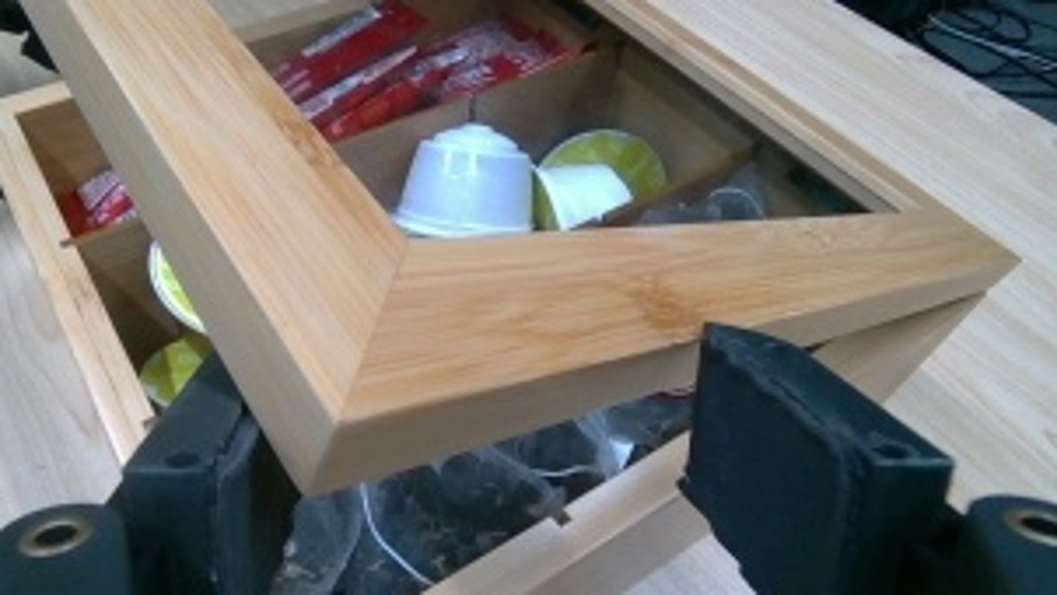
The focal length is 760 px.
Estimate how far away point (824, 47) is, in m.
0.429
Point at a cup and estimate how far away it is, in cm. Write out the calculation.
Position in the image: (470, 183)
Edges: (407, 180), (530, 180)
Size in pixels = 530 - 407 = 123 px
Real size ≈ 4.0 cm
Depth = focal length * real size / size in pixels = 760 * 4.0 / 123 = 24.7 cm
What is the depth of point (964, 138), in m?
0.382
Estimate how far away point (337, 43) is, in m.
0.284
